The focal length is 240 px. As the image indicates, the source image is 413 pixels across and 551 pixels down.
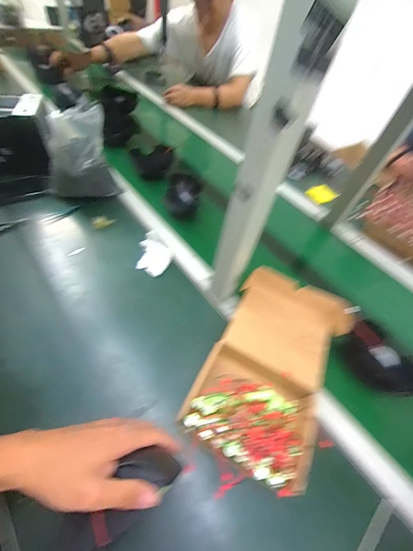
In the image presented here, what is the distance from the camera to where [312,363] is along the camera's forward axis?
39.3 centimetres

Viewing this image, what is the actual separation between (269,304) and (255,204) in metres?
0.205

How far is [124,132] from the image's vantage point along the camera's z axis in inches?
30.70

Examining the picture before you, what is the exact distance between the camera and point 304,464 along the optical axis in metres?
0.309

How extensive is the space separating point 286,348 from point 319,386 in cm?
7.1

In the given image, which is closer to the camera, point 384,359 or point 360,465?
point 360,465

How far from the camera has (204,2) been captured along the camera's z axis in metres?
0.979

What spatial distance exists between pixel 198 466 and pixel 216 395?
0.312 feet

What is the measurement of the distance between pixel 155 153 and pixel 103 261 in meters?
0.403

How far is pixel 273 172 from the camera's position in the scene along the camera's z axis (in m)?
0.276

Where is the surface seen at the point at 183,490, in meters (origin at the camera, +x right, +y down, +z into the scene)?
(-0.030, 0.285, 0.321)

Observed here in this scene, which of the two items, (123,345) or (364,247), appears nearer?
(123,345)

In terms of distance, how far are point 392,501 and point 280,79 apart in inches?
21.24

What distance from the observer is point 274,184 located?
0.966 feet

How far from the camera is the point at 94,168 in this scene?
22.50 inches

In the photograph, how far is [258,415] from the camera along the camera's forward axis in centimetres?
33.7

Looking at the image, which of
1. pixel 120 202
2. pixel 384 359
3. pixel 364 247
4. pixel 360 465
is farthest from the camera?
pixel 364 247

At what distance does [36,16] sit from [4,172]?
59.74 inches

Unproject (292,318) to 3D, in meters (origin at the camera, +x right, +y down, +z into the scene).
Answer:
(0.154, 0.077, 0.434)

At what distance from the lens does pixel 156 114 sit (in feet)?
4.079

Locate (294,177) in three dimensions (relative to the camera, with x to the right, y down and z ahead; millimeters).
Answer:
(314, -349, 862)

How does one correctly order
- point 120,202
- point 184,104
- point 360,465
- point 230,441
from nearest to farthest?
point 230,441
point 360,465
point 120,202
point 184,104

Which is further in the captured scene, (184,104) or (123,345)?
(184,104)
